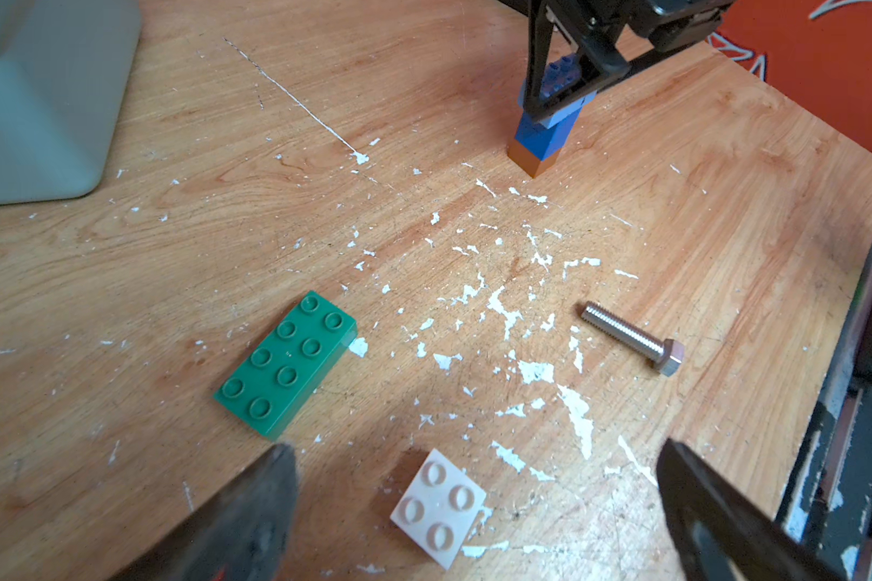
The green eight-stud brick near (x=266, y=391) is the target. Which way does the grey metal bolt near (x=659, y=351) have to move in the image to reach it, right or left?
left
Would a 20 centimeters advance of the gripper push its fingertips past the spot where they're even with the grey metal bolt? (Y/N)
Y.
